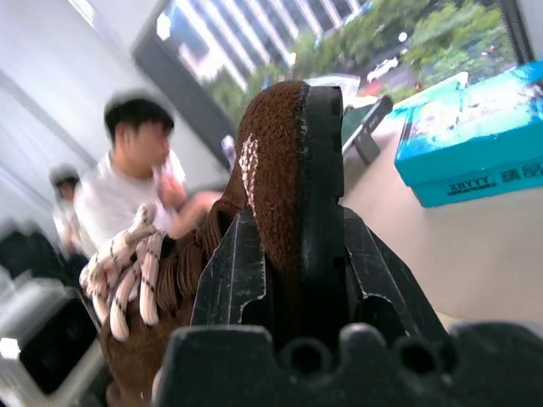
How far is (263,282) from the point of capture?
0.202 ft

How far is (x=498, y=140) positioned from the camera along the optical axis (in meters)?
0.359

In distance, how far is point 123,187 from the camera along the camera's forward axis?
95.7 centimetres

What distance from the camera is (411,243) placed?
17.12 inches

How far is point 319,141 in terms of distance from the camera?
7.0 centimetres

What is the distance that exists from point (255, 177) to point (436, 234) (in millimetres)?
415

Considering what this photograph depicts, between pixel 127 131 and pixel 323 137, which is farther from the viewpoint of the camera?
pixel 127 131

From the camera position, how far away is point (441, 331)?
0.064 m

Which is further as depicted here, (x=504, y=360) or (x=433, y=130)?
(x=433, y=130)

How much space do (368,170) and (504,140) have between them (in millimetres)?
278

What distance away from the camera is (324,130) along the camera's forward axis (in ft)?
0.234

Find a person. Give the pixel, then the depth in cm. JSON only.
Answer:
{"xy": [137, 166], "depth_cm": 95.5}

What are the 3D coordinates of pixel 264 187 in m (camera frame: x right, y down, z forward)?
(-0.001, -0.003, 0.070)

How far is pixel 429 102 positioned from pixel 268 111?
1.645ft

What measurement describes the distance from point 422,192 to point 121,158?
0.808m

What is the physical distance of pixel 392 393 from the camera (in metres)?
0.046

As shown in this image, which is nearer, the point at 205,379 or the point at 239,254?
the point at 205,379

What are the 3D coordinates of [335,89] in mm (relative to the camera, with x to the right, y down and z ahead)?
(16, -27, 80)
